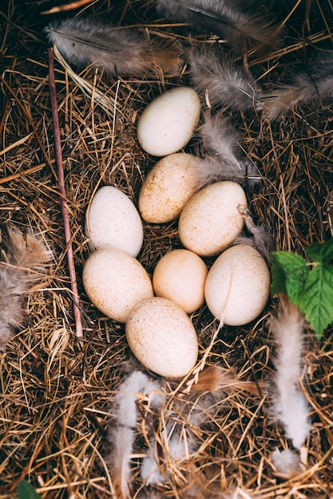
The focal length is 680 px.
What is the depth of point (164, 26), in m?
0.543
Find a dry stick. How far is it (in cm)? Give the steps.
Location: (62, 198)
Edge pixels: (48, 50), (79, 337)
Apparent size = √((79 - 48)² + (337 - 50)²) = 289 px
Real size ≈ 22.3 cm
Distance from the camera = focal length × real size / apparent size = 680 × 22.3 / 289 = 52.5 cm
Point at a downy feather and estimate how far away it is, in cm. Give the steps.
Location: (289, 373)
Edge pixels: (283, 296), (294, 446)
Apparent size = √((294 - 283)² + (446 - 296)²) = 150 px
Real size ≈ 10.3 cm
Distance from the camera = focal length × real size / apparent size = 680 × 10.3 / 150 = 46.7 cm
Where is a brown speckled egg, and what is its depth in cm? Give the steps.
Location: (162, 337)
Edge pixels: (140, 303), (186, 374)
Apparent size = √((186 - 140)² + (374 - 303)²) = 85 px
Real size ≈ 6.2 cm
Distance from the camera = focal length × real size / apparent size = 680 × 6.2 / 85 = 49.6 cm
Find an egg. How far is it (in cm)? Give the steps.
Location: (238, 285)
Edge pixels: (230, 325), (247, 244)
Apparent size = √((247 - 230)² + (325 - 244)²) = 83 px
Real size ≈ 6.2 cm
Distance from the camera = focal length × real size / apparent size = 680 × 6.2 / 83 = 50.8 cm
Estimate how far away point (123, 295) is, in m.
0.516
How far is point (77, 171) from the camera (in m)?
0.553
